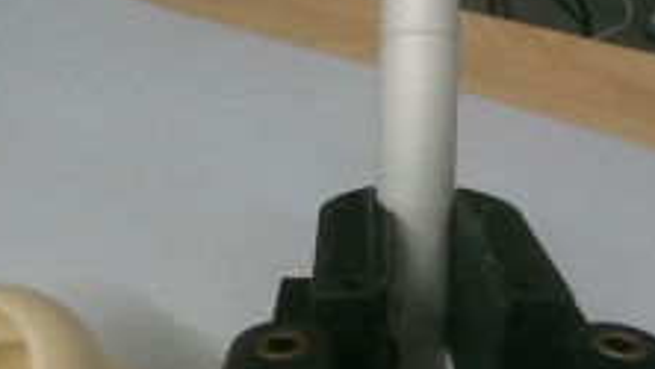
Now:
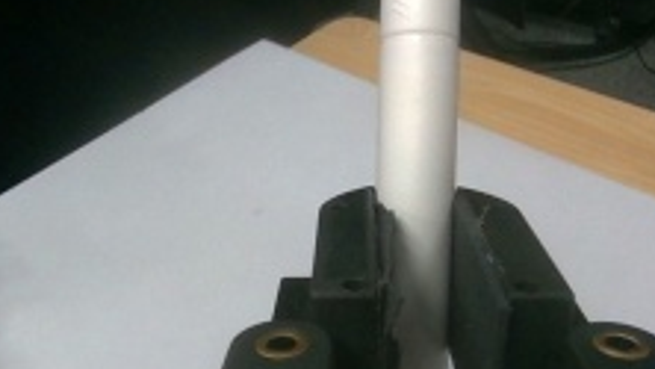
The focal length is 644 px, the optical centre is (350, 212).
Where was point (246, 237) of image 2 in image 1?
[3, 154]
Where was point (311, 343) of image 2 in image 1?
on the gripper
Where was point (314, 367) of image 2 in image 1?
on the gripper
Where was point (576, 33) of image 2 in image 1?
out of view
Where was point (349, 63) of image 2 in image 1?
out of view
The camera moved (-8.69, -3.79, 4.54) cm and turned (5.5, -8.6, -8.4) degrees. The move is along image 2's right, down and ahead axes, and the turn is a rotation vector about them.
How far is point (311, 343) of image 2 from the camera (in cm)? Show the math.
Same point in image 1: it moves with the camera, so can't triangulate
Estimated depth ≈ 7.0 cm
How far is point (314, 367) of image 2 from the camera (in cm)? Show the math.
Same point in image 1: it moves with the camera, so can't triangulate
Estimated depth ≈ 6.6 cm
